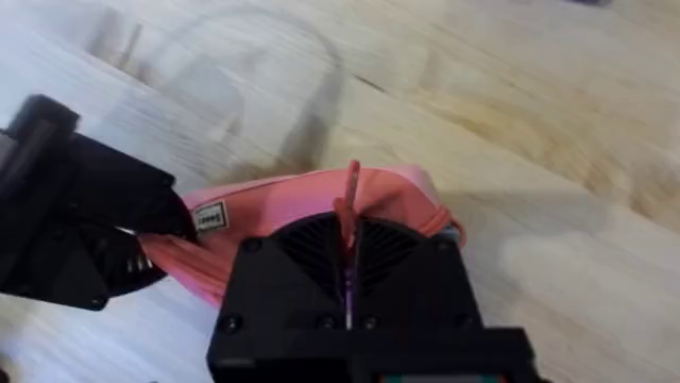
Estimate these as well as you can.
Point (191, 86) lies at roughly 13.5 in from the camera.
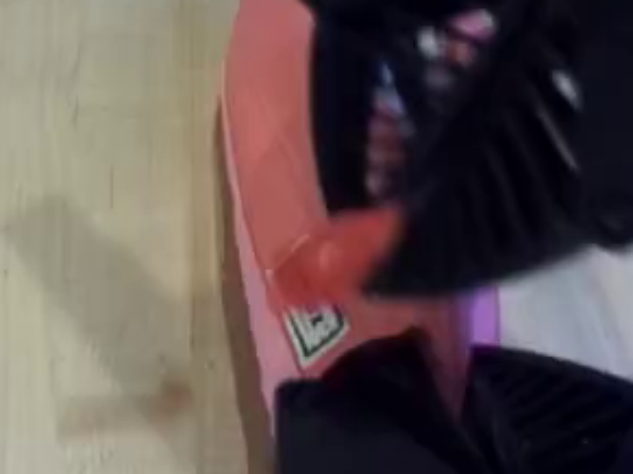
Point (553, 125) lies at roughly 5.4 in from the camera.
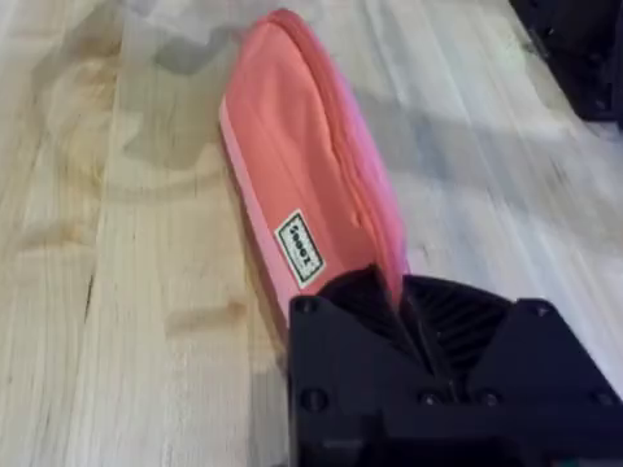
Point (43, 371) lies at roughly 9.7 in from the camera.
